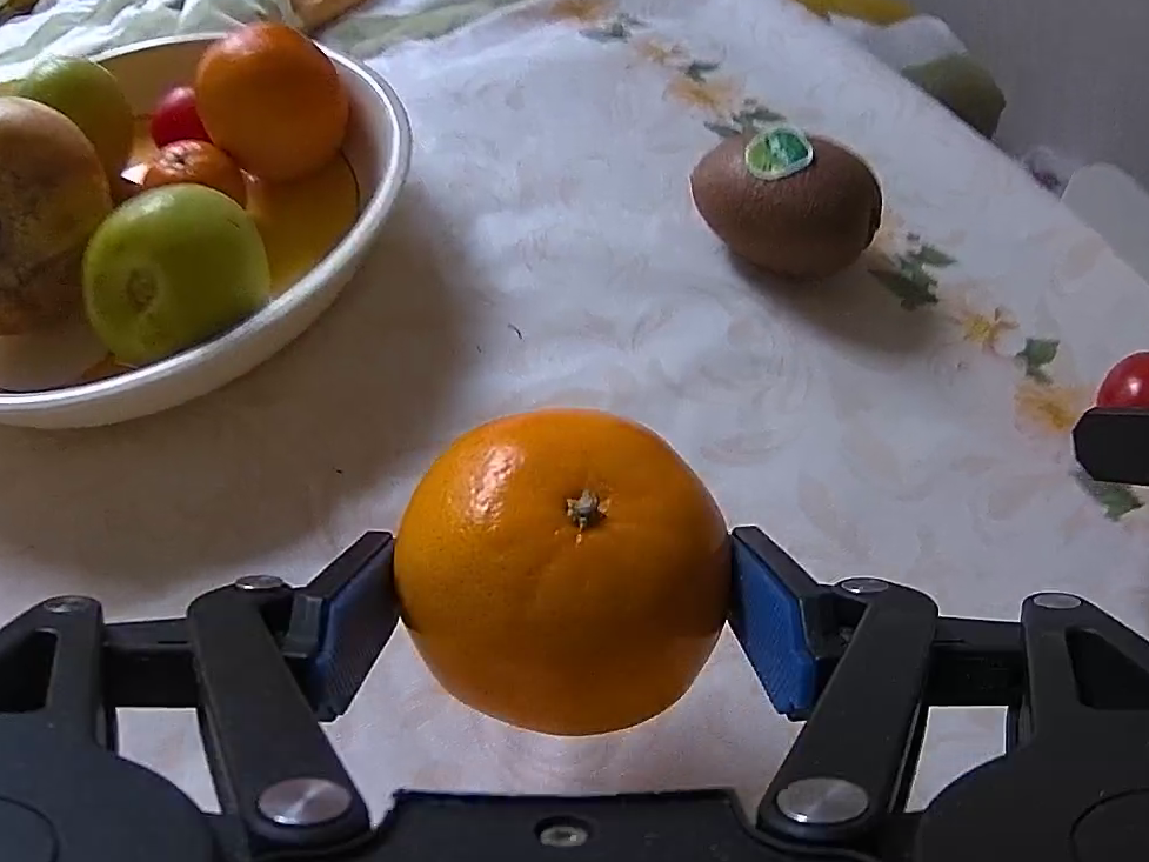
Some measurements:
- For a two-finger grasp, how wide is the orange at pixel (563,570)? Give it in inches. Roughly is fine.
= 2
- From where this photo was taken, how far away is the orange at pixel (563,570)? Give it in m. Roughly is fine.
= 0.12
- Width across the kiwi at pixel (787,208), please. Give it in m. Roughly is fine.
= 0.06
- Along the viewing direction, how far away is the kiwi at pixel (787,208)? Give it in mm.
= 249
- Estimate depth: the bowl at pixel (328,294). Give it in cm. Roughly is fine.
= 23
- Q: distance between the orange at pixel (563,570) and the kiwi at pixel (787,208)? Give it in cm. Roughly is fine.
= 16
